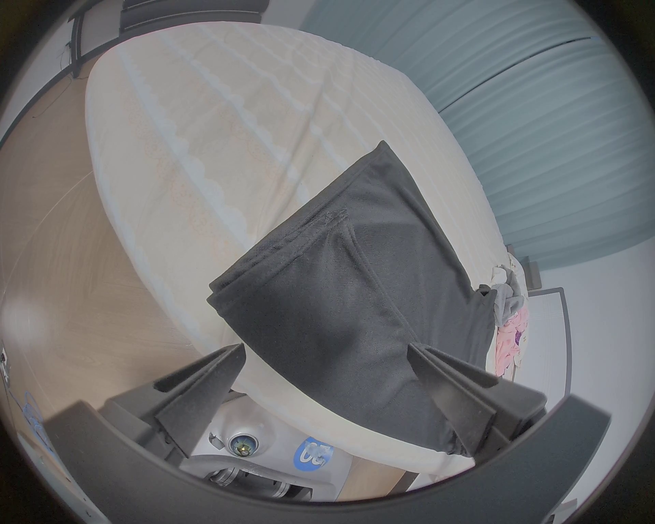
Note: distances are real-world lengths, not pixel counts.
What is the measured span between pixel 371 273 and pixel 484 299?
1.307ft

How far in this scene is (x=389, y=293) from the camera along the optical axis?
0.183m

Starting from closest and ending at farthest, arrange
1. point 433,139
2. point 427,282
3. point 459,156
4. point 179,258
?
point 179,258, point 427,282, point 433,139, point 459,156

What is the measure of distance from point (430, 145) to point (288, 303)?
0.564 metres

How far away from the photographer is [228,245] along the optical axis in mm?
119

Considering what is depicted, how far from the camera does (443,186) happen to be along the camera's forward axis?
1.204 feet

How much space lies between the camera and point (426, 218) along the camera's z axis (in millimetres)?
248

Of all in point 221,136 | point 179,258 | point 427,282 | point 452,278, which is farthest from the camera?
point 452,278

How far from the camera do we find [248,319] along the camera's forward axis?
0.112 meters

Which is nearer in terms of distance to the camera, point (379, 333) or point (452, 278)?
point (379, 333)

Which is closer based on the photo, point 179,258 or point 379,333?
point 179,258

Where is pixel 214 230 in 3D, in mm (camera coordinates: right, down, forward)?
(-82, -23, 115)

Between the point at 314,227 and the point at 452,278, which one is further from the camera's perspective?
the point at 452,278

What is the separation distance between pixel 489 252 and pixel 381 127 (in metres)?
0.616

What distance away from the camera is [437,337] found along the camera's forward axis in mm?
222

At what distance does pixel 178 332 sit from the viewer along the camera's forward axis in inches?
3.85

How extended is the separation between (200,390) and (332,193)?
0.589ft

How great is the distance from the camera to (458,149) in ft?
2.352

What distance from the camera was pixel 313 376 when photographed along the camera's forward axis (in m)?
0.125

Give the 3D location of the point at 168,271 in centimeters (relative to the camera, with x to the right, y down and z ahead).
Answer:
(-11.1, 0.7, 9.8)

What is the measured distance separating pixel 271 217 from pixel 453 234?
0.372 meters

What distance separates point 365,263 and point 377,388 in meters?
0.128

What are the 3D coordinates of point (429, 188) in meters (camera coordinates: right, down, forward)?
(0.206, -0.148, 0.310)
